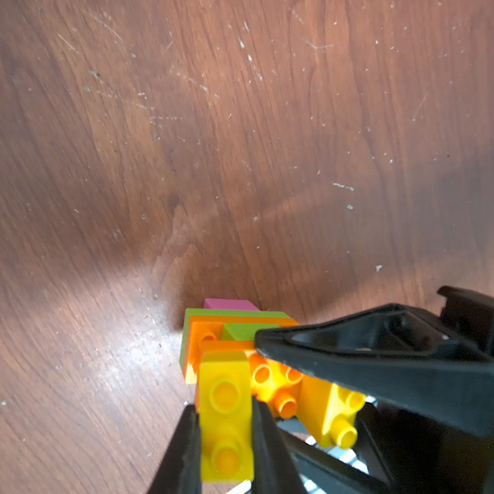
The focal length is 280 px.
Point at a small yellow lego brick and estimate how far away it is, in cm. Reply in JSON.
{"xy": [223, 373], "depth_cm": 8.0}
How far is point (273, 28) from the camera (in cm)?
16.2
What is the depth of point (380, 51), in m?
0.19
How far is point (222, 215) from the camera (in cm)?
17.3
